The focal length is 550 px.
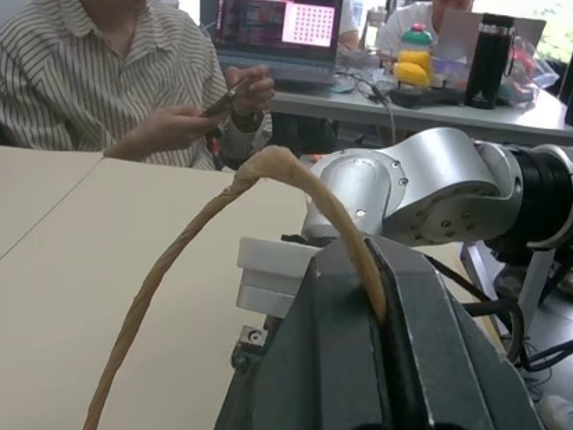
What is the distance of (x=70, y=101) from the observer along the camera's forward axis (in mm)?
925

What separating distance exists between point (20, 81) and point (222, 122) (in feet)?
1.122

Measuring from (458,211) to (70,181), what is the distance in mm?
497

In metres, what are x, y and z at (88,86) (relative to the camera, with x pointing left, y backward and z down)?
(0.333, -0.931, -0.216)

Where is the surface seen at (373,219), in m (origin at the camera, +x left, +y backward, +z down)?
(-0.046, -0.291, 0.002)

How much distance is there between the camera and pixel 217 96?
1.118 m

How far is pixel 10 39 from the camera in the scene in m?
0.902

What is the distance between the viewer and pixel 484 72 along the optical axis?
1242 mm

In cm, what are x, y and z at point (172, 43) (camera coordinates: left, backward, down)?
(20.8, -101.4, -31.5)

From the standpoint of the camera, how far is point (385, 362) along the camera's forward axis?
6.7 centimetres

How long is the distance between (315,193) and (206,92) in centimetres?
105.7

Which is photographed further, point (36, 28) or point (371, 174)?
point (36, 28)

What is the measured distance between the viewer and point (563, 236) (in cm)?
34.6

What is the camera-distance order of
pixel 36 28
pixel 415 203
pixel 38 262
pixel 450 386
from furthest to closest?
1. pixel 36 28
2. pixel 38 262
3. pixel 415 203
4. pixel 450 386

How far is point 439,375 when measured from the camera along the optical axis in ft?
0.201

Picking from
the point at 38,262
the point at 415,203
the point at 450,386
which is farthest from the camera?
the point at 38,262

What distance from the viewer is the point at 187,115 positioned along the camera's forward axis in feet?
3.167

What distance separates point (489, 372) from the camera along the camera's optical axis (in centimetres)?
6.4

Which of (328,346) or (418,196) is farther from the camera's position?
(418,196)

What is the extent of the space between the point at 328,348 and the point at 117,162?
2.366ft

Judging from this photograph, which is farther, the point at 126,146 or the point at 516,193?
the point at 126,146

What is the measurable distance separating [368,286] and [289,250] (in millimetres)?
146

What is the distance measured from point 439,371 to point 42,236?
0.534m
